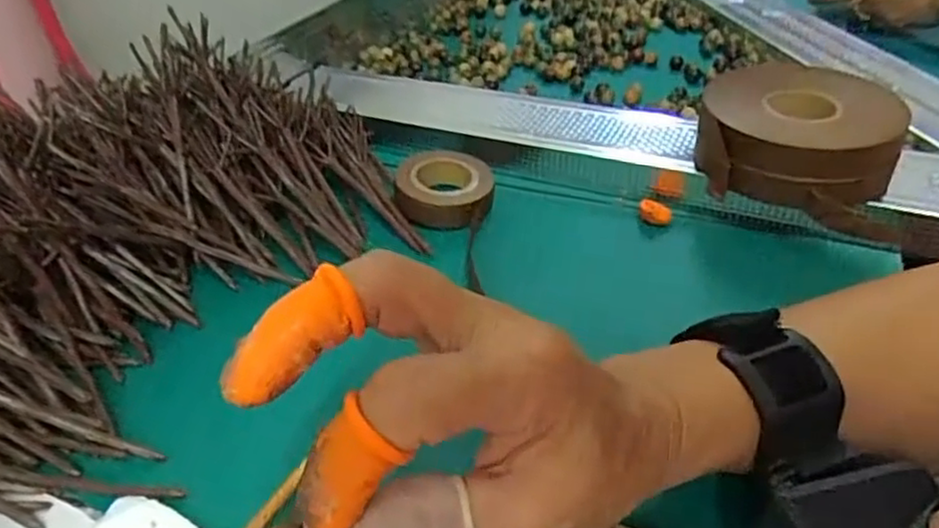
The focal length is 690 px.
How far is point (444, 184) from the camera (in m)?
0.44
